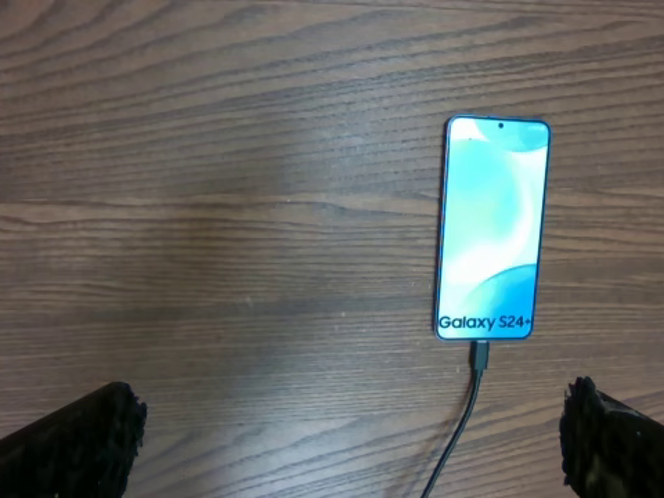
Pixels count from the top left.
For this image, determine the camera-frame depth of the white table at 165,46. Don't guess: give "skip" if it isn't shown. skip
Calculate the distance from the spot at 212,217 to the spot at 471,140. 18.1 centimeters or so.
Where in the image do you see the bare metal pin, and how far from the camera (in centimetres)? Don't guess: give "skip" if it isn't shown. skip
